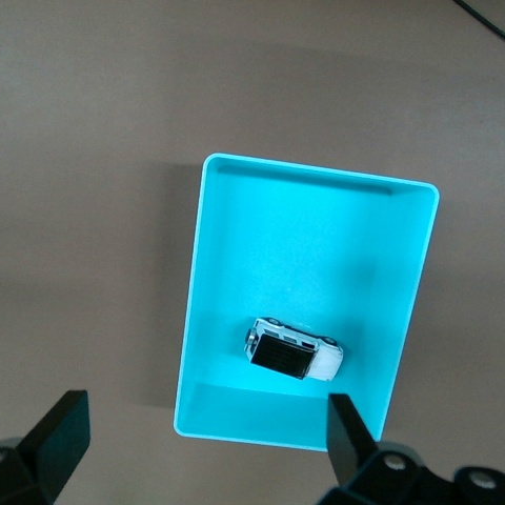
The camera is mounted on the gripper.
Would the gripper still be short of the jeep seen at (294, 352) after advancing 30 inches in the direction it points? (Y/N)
N
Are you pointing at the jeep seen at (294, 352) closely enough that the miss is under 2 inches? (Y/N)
N
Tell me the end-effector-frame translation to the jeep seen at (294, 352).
3.2 inches right, 3.8 inches down, 12.4 inches forward
